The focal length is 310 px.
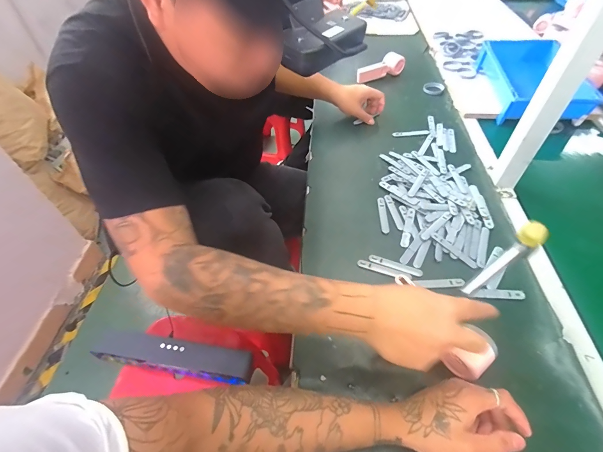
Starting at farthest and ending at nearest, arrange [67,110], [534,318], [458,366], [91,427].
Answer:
[534,318] > [458,366] > [67,110] > [91,427]

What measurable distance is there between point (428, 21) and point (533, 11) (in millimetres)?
593

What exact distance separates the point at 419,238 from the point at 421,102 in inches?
19.95

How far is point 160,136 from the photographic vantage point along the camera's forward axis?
49.1cm

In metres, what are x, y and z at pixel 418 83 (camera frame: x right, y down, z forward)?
(0.364, -0.442, 0.969)

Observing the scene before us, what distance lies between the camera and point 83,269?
1338mm

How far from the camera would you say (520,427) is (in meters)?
0.356

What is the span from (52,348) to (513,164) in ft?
5.145

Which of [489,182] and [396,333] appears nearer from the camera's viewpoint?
[396,333]

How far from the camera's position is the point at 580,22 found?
456mm

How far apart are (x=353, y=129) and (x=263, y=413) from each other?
0.699 metres

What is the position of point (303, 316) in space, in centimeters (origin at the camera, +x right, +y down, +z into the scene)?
(0.2, 9.9, 33.8)

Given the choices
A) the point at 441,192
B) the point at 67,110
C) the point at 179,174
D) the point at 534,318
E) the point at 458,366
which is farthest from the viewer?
the point at 441,192

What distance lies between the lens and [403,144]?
778mm

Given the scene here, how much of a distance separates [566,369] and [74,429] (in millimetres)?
569

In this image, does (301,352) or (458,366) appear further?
(301,352)

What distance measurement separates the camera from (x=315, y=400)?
38.3 centimetres

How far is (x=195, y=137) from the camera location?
1.817ft

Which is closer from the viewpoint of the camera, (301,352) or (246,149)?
(301,352)

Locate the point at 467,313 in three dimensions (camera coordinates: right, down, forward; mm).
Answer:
(183, 96, 341)

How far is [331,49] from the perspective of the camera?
1.010 feet

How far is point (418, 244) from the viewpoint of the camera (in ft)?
1.910

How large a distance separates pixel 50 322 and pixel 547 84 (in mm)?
1620
